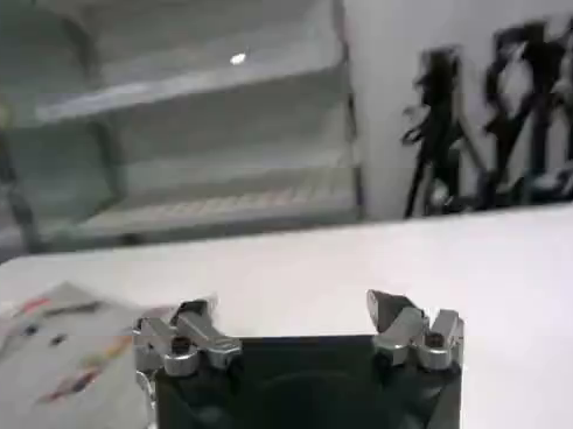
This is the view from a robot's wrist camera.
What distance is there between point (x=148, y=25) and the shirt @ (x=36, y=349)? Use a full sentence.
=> The shirt @ (x=36, y=349) lies at a distance from point (x=148, y=25) of about 1219 millimeters.
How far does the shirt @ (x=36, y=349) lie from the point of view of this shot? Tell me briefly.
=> From the lens, the shirt @ (x=36, y=349) is about 477 millimeters away.
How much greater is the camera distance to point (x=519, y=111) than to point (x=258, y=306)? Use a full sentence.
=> Along the viewing axis, point (x=519, y=111) lies beyond point (x=258, y=306) by 552 millimeters.
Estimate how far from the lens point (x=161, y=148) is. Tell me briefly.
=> From the lens, point (x=161, y=148) is about 1454 millimeters away.
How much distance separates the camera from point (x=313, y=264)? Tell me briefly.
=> From the lens, point (x=313, y=264) is about 593 millimeters away.
